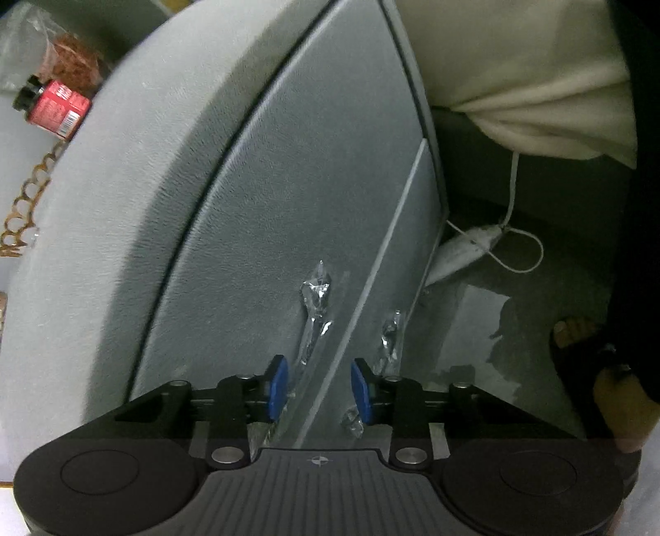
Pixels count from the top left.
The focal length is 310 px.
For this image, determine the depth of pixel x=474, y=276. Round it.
19 inches

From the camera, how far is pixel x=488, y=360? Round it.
17 inches

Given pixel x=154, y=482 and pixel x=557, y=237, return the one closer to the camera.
Pixel x=154, y=482

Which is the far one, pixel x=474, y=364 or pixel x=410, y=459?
Pixel x=474, y=364

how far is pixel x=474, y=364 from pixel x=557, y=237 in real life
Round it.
11 inches

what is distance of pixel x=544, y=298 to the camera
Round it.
16 inches

